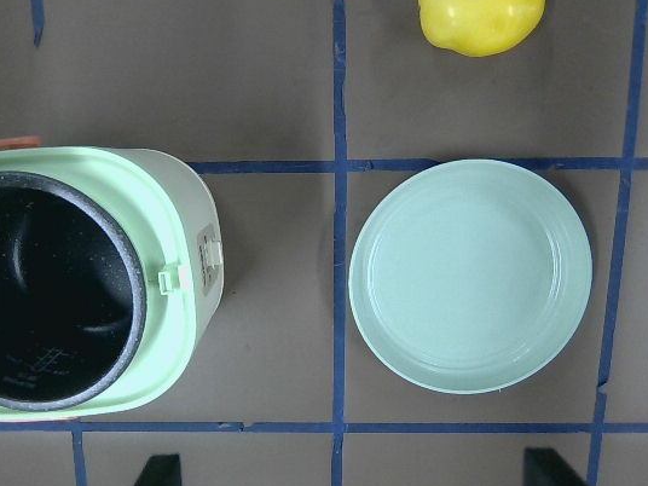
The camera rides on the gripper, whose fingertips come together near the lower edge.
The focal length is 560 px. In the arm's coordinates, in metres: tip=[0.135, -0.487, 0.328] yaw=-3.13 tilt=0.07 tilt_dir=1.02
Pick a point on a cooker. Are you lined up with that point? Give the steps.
Cooker: at (178, 212)
Where the gripper would land: (335, 269)
Offset right in the image ≈ -0.092 m
Offset up in the image ≈ 0.062 m
Image right, in the arm's axes = (cos(yaw), sin(yaw)) = (cos(-3.13), sin(-3.13)) = (-1.000, -0.012)
Image up, in the arm's axes = (-sin(yaw), cos(yaw)) = (0.012, -1.000)
Move = offset right × image right + offset up × image up = -0.092 × (-1.000, -0.012) + 0.062 × (0.012, -1.000) = (0.093, -0.061) m
New position = tip + move = (0.135, -0.487) + (0.093, -0.061) = (0.228, -0.548) m
Length of the move = √(0.093² + (-0.061)²) = 0.111 m
Lined up (within 0.02 m)? 0.111 ≥ 0.02, so no
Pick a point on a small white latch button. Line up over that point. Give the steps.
Small white latch button: at (213, 253)
Where the gripper would land: (335, 269)
Offset right in the image ≈ -0.088 m
Offset up in the image ≈ 0.028 m
Image right, in the arm's axes = (cos(yaw), sin(yaw)) = (cos(-3.13), sin(-3.13)) = (-1.000, -0.012)
Image up, in the arm's axes = (-sin(yaw), cos(yaw)) = (0.012, -1.000)
Move = offset right × image right + offset up × image up = -0.088 × (-1.000, -0.012) + 0.028 × (0.012, -1.000) = (0.088, -0.027) m
New position = tip + move = (0.135, -0.487) + (0.088, -0.027) = (0.223, -0.514) m
Length of the move = √(0.088² + (-0.027)²) = 0.092 m
Lined up to begin with (within 0.02 m)? 0.092 ≥ 0.02, so no
